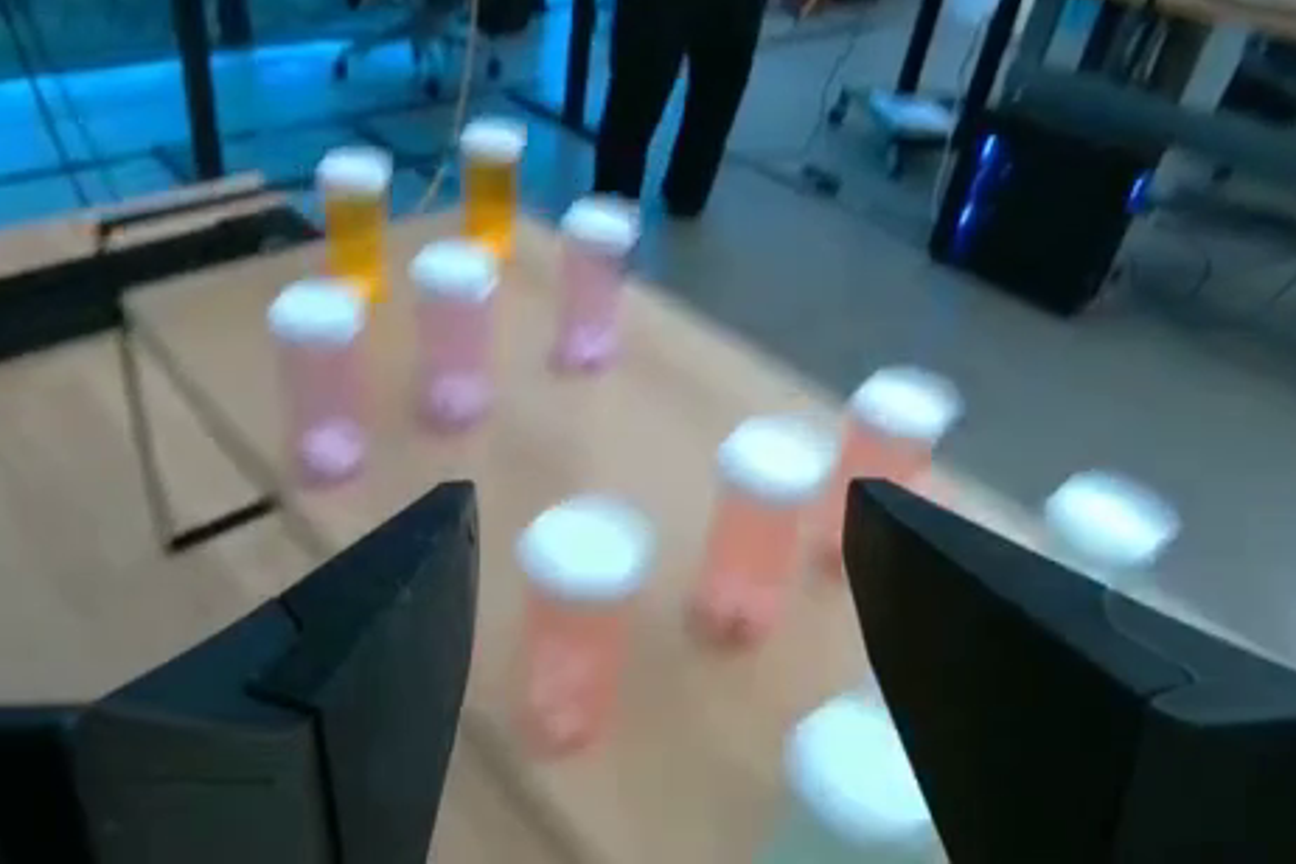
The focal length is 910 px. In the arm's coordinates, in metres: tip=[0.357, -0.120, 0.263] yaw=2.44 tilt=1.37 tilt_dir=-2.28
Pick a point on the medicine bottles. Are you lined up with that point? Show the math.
Medicine bottles: pixel (447, 335)
Going straight down, the gripper lands: below the image
Offset right in the image ≈ -0.053 m
Offset up in the image ≈ 0.180 m
Image right, in the arm's axes = (cos(yaw), sin(yaw)) = (cos(2.44), sin(2.44)) = (-0.764, 0.645)
Image up, in the arm's axes = (-sin(yaw), cos(yaw)) = (-0.645, -0.764)
Move = offset right * image right + offset up * image up = -0.053 * (-0.764, 0.645) + 0.180 * (-0.645, -0.764) = (-0.076, -0.172) m
Goal = tip + move = (0.357, -0.120) + (-0.076, -0.172) = (0.281, -0.292) m
Distance to move = sqrt((-0.076)^2 + (-0.172)^2) = 0.188 m
Lined up (within 0.02 m)? 0.188 >= 0.02, so no
